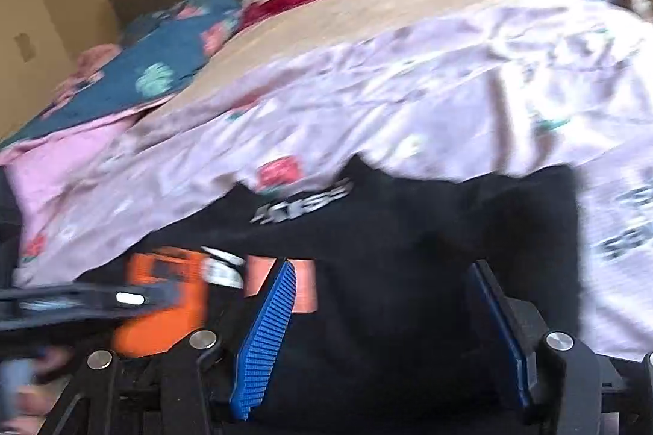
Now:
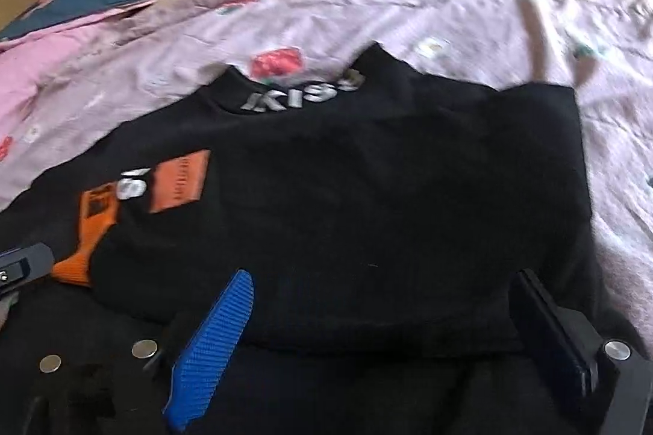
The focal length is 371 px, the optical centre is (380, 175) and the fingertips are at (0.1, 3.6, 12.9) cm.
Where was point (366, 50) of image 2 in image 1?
[352, 158]
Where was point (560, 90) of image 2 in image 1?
[518, 179]
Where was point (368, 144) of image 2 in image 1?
[356, 246]
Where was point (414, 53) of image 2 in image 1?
[395, 154]
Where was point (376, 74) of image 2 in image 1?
[361, 181]
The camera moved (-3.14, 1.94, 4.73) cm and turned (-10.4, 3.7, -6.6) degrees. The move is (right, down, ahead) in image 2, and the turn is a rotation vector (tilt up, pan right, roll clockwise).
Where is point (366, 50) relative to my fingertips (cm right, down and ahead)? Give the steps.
Same point in image 1: (352, 158)
Lens distortion: too large to triangulate
Depth ≈ 26.9 cm
Right of the camera ≈ -1.1 cm
Down from the camera ≈ -9.4 cm
From the fingertips = (right, down, depth) - fingertips = (-1.1, -9.4, 26.9) - (0.1, 3.6, 12.9) = (-1.2, -13.0, 14.0) cm
Between the fingers? no
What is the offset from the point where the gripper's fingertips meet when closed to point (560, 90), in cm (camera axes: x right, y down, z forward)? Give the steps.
Same point in image 1: (518, 179)
Lens distortion: too large to triangulate
Depth ≈ 21.0 cm
Right of the camera ≈ 11.4 cm
Down from the camera ≈ -5.4 cm
From the fingertips = (right, down, depth) - fingertips = (11.4, -5.4, 21.0) - (0.1, 3.6, 12.9) = (11.3, -9.0, 8.1) cm
Between the fingers? no
